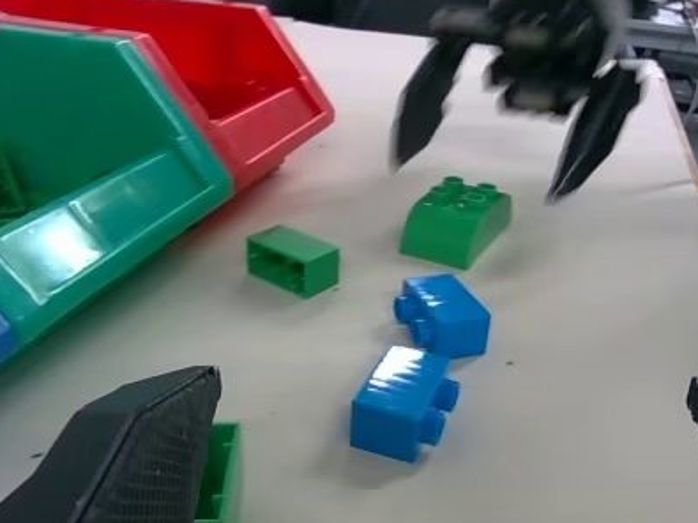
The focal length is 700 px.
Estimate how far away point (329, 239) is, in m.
0.305
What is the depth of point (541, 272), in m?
0.293
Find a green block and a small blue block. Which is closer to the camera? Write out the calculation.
Green block: at (455, 223), depth ≈ 29.3 cm
Small blue block: at (447, 320), depth ≈ 22.8 cm
Comparison: 22.8 < 29.3
Closer to the camera: small blue block
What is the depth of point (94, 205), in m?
0.217
